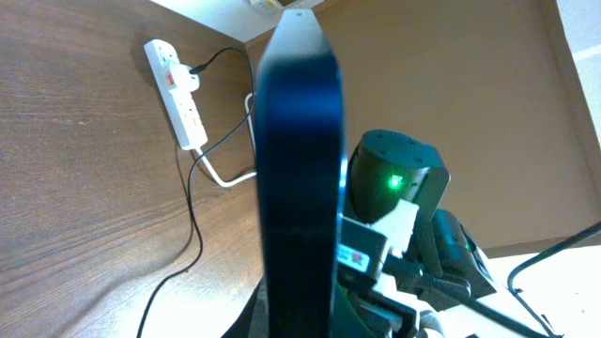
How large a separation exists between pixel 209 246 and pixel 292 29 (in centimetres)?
54.5

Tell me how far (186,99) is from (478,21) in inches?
29.11

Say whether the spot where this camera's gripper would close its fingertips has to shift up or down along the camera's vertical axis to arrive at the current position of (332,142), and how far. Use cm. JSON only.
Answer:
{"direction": "up", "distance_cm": 3.8}

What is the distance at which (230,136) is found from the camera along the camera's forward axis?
0.735 metres

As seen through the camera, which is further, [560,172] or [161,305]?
[560,172]

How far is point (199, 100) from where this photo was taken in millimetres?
664

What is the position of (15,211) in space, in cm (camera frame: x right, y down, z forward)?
(-29.1, 4.3, 30.7)

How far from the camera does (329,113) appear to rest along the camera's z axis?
4.4 cm

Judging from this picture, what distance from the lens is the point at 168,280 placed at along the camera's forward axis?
0.453m

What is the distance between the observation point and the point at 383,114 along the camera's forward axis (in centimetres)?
86.6

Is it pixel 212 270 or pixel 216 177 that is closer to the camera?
pixel 212 270

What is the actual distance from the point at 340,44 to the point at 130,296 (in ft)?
2.604

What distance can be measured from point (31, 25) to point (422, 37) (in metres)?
0.810

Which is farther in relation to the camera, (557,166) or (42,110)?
(557,166)

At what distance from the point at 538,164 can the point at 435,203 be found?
722mm

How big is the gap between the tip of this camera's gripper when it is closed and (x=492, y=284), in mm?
248

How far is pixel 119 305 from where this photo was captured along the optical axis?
14.77 inches

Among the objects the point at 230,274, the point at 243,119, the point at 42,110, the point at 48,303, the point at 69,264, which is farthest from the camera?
the point at 243,119

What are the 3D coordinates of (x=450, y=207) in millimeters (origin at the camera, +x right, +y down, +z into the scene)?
(408, 103, 833)

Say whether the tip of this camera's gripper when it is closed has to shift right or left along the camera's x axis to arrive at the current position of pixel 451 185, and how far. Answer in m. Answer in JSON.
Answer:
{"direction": "right", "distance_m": 0.408}

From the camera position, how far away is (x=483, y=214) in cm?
81.2

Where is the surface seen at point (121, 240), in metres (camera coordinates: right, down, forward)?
(-0.240, 0.095, 0.403)

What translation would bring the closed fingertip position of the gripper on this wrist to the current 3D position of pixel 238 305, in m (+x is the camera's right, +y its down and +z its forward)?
(-0.120, 0.228, 0.490)

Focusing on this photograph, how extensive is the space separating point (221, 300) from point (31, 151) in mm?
363

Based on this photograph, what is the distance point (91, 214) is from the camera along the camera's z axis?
0.376 metres

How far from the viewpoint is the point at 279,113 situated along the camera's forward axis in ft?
0.143

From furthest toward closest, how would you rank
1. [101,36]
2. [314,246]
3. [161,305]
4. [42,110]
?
[101,36], [161,305], [42,110], [314,246]
